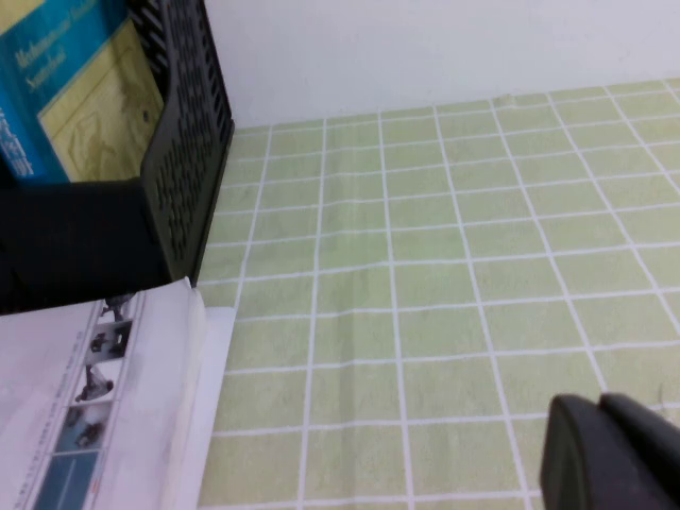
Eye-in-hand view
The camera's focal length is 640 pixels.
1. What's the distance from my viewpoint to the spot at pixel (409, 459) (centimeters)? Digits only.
29.6
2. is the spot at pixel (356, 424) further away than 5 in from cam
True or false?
true
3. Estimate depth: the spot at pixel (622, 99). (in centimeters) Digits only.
54.4
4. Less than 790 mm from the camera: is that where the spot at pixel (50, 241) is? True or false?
true
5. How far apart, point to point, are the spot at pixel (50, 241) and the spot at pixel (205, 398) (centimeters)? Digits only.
11.8
